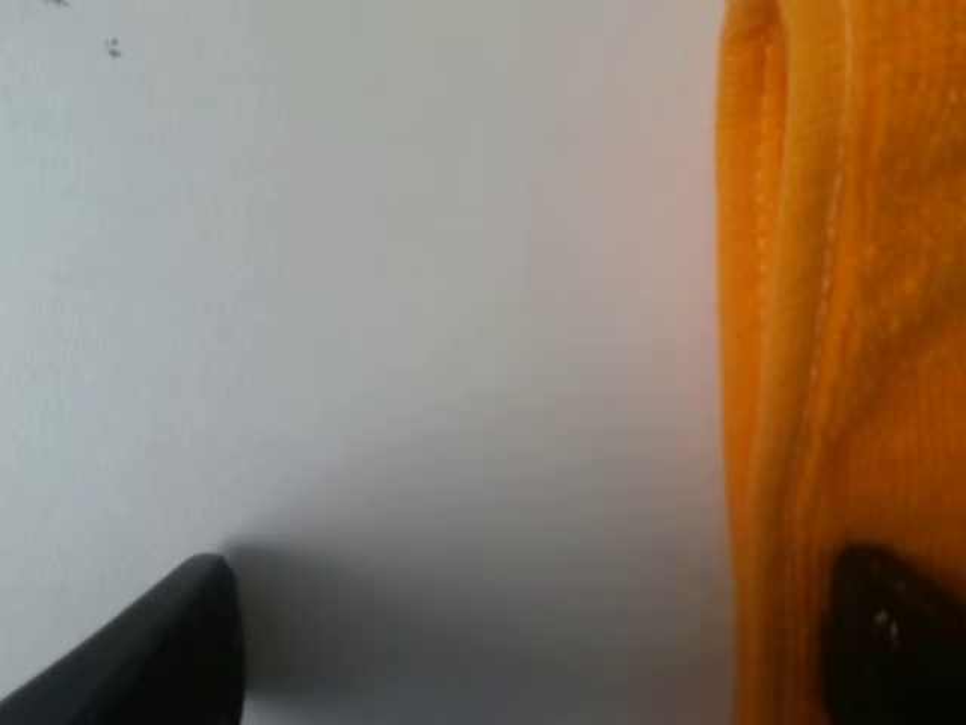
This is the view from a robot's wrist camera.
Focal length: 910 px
Left of the end effector or right of it, where's the cloth at 842,91? right
Give the depth of the cloth at 842,91 relative to the camera. approx. 10.1 centimetres
